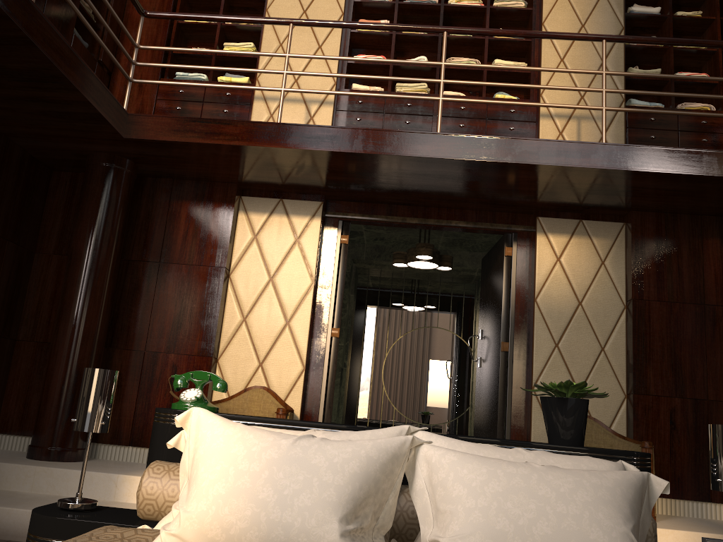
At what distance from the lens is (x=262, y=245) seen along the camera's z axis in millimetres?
4372

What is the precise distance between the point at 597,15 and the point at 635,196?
1591 millimetres

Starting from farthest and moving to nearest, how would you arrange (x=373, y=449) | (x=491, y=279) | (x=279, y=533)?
1. (x=491, y=279)
2. (x=373, y=449)
3. (x=279, y=533)

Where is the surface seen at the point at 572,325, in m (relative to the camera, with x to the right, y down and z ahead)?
(1.40, 0.36, 4.15)

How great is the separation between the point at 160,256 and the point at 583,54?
3373mm

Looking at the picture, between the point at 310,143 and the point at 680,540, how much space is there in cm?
291

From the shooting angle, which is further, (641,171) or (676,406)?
(676,406)

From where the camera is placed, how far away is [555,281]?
422cm

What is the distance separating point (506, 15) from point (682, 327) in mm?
2721

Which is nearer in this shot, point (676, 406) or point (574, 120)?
point (676, 406)

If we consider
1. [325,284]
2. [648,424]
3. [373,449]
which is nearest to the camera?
[373,449]

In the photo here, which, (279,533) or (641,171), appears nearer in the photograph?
(279,533)

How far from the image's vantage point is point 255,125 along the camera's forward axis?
12.4ft

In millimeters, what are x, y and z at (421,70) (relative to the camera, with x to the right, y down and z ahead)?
(462, -1554, 4845)

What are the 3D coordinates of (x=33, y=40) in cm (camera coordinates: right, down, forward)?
(-148, -104, 283)

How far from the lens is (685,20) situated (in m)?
4.83

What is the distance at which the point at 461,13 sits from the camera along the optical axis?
4990mm

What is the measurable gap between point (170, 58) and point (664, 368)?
13.8 ft

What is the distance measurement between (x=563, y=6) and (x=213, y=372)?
3.69m

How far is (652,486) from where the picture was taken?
132 centimetres

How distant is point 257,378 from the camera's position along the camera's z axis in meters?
4.16

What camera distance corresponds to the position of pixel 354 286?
6.08 m

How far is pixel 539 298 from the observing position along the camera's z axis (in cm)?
420
